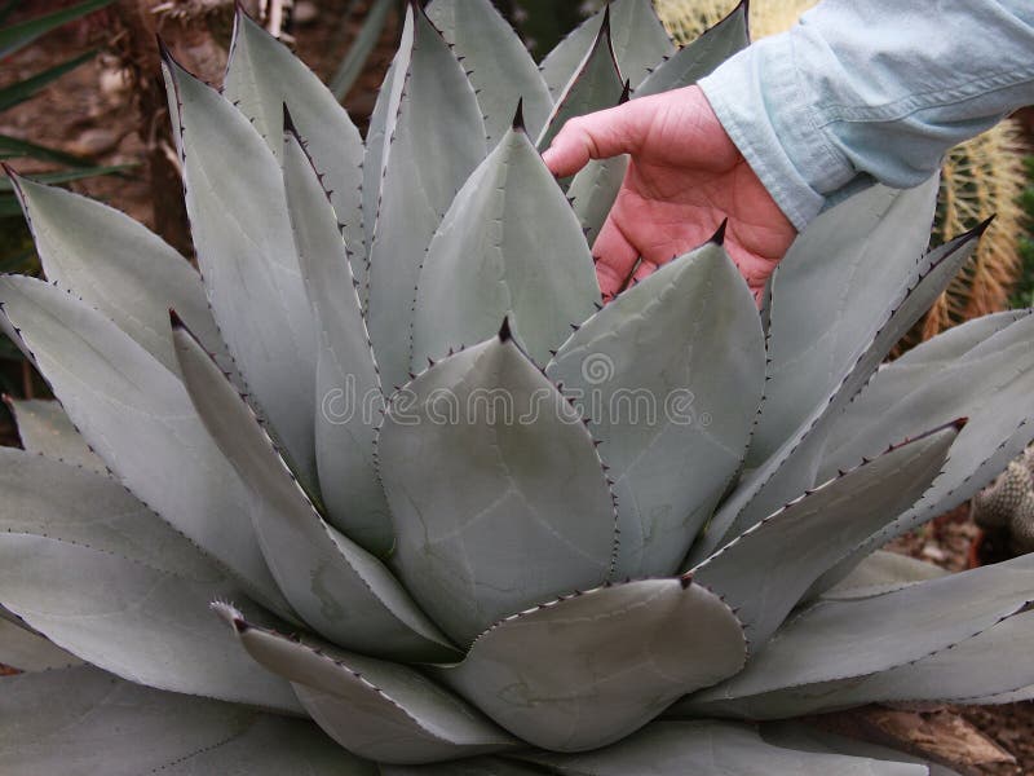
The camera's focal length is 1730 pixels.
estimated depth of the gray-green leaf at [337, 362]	951 mm
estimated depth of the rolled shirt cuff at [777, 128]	1071 mm
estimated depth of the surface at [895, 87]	1049 mm
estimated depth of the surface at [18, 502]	1064 mm
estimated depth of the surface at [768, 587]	947 mm
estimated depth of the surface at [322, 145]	1111 mm
